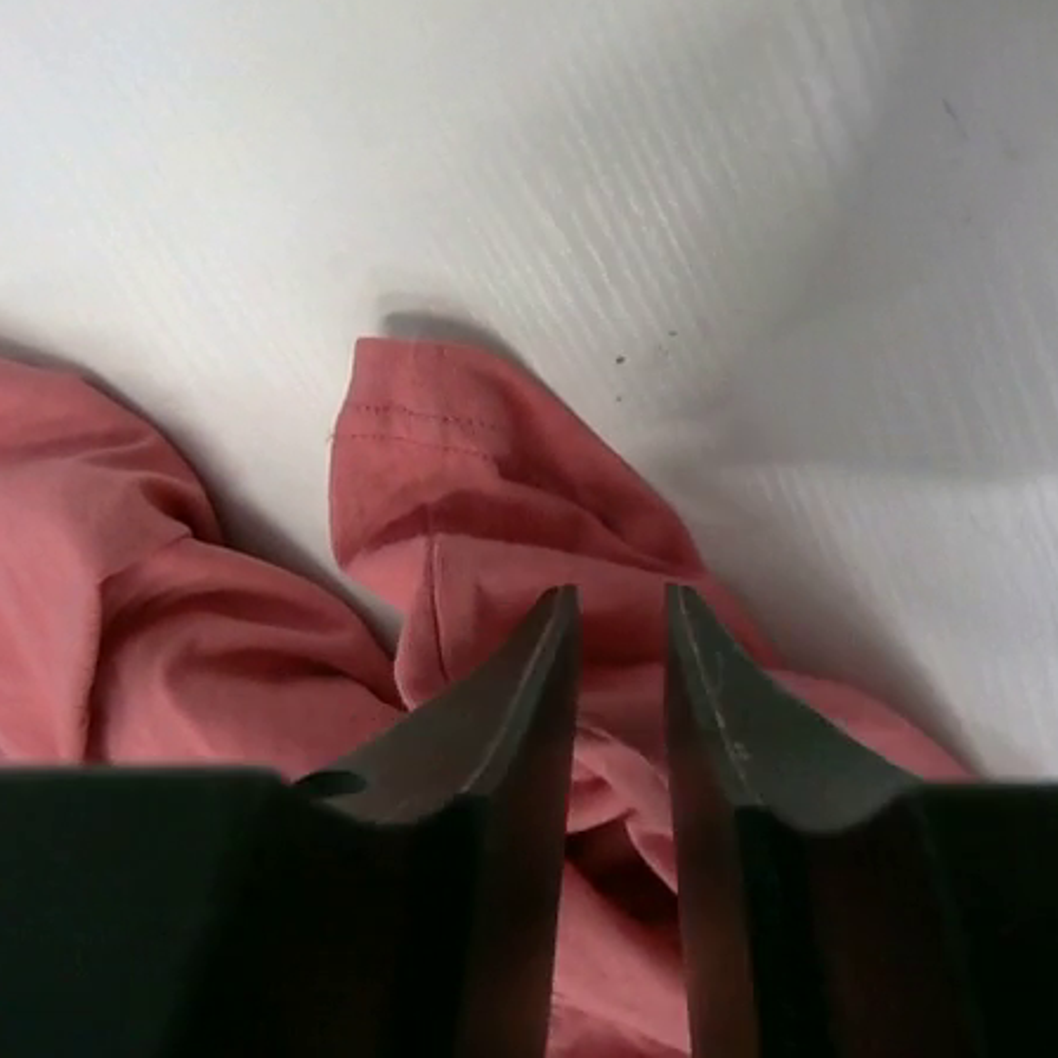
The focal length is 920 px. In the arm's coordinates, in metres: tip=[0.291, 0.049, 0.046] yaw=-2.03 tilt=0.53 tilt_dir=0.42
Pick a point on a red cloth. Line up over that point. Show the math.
Red cloth: pixel (62, 579)
Going straight down, the gripper lands at: (707, 487)
Offset right in the picture ≈ -0.141 m
Offset up in the picture ≈ -0.034 m
Picture right, in the arm's axes = (cos(yaw), sin(yaw)) = (cos(-2.03), sin(-2.03)) = (-0.443, -0.896)
Picture up, in the arm's axes = (-sin(yaw), cos(yaw)) = (0.896, -0.443)
Move = offset right × picture right + offset up × picture up = -0.141 × (-0.443, -0.896) + (-0.034) × (0.896, -0.443) = (0.032, 0.141) m
Goal = tip + move = (0.291, 0.049) + (0.032, 0.141) = (0.323, 0.190) m
Distance to move = √(0.032² + 0.141²) = 0.145 m
Lined up before moving (within 0.02 m)? 0.145 ≥ 0.02, so no
